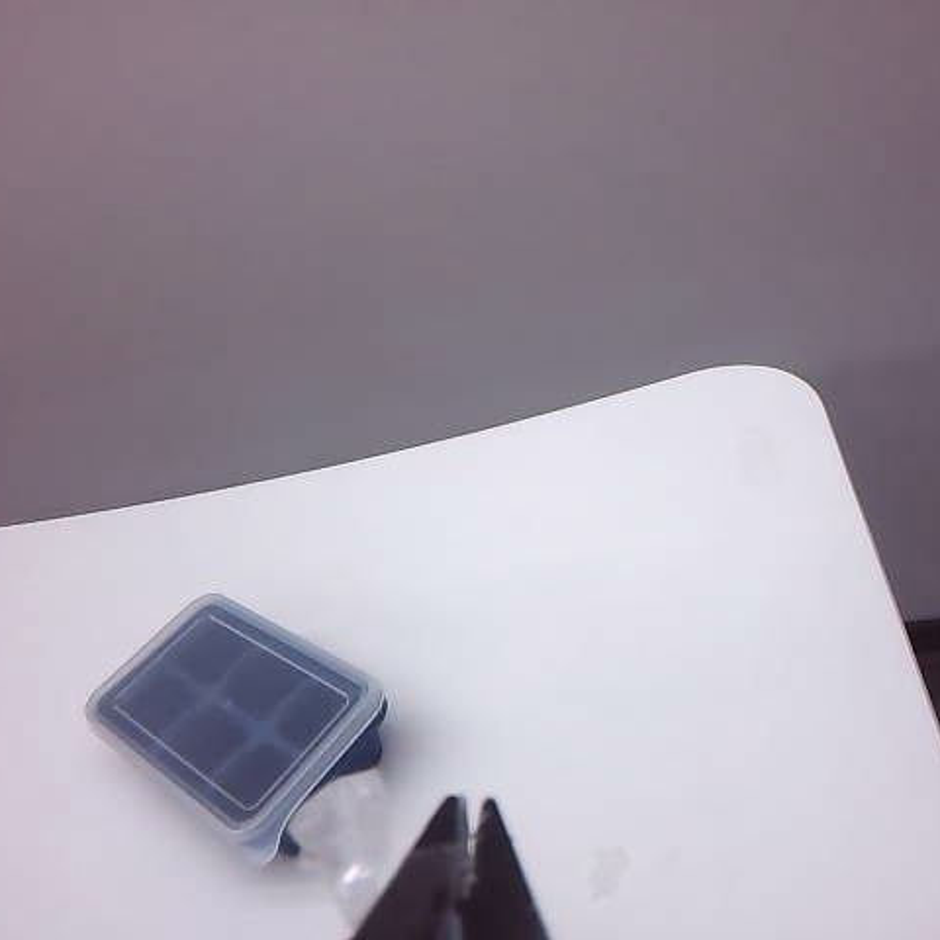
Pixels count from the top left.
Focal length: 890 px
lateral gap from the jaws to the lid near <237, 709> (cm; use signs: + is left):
+11.1
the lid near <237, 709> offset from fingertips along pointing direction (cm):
17.2
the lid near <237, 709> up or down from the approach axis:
down
